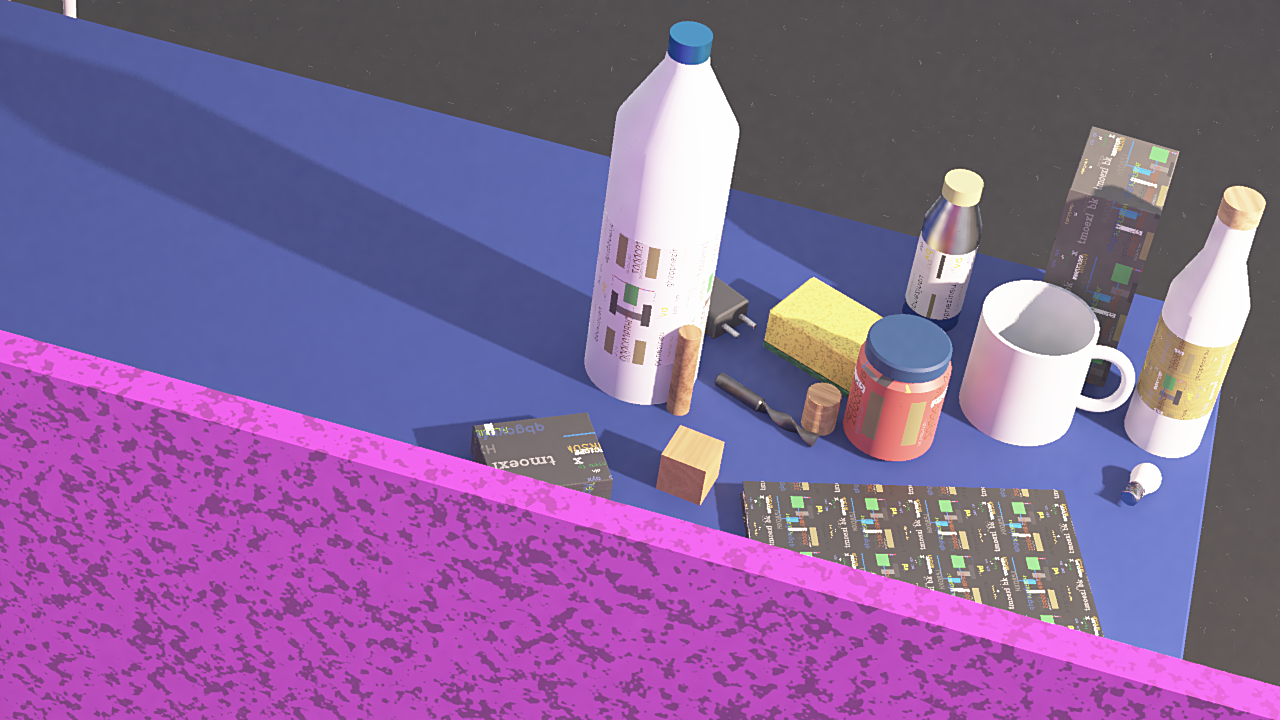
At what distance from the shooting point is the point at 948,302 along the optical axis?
6.326ft

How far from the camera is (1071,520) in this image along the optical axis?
178.8 centimetres

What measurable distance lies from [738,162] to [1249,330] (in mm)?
695

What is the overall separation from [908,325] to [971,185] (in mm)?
140

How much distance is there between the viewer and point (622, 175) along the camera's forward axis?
5.660 feet

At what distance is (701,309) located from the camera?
1.809m

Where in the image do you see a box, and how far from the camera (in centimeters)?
(546,452), 176.0 centimeters

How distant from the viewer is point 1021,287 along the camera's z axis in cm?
186.7

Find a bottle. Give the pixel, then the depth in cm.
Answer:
(661, 220), 172.9 cm

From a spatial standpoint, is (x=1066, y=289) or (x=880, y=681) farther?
(x=1066, y=289)

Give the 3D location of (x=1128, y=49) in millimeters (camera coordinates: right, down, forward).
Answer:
(709, -451, 3527)

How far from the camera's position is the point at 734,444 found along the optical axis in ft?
5.997

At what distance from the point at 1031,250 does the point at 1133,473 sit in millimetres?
1350

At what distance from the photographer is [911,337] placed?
1.794 metres

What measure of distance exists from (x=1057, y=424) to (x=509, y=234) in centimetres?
46.8

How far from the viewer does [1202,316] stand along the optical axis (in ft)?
5.836

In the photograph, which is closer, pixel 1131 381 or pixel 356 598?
pixel 356 598

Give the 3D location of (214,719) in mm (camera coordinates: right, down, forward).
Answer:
(-223, 188, 1274)

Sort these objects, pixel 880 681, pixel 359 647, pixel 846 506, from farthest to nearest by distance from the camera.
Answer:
pixel 846 506 > pixel 359 647 > pixel 880 681
